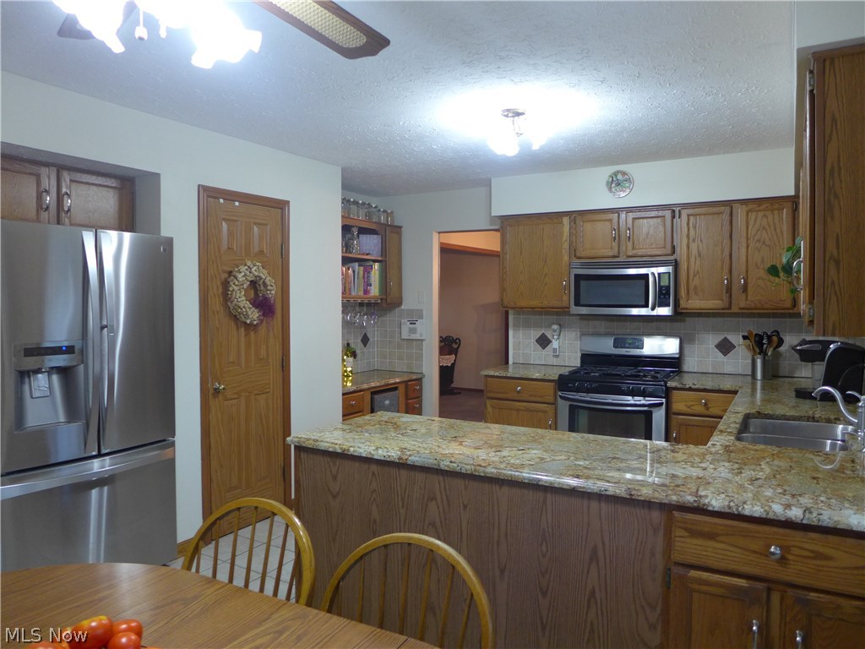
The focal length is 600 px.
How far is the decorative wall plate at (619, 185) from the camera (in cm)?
437.8
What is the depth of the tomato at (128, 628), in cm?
124.0
